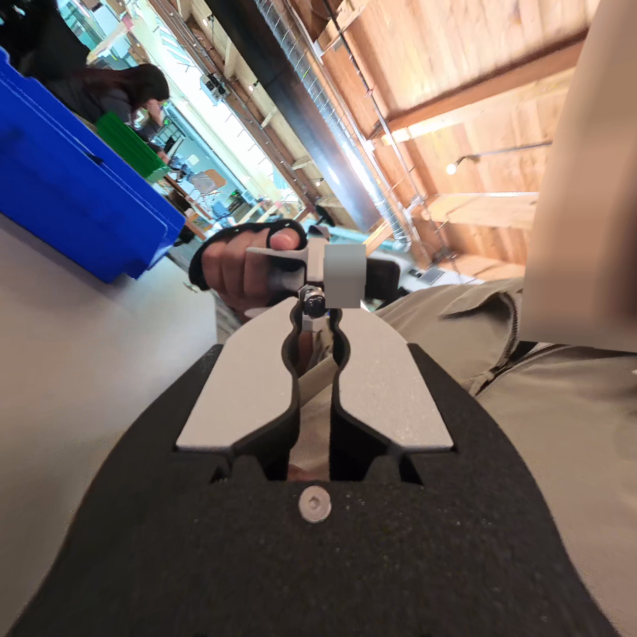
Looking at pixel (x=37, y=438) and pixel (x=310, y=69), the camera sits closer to pixel (x=37, y=438).
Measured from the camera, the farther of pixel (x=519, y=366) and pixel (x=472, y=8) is pixel (x=472, y=8).
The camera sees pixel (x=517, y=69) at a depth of 217 centimeters.
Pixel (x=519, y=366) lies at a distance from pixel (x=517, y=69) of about 316 centimeters.
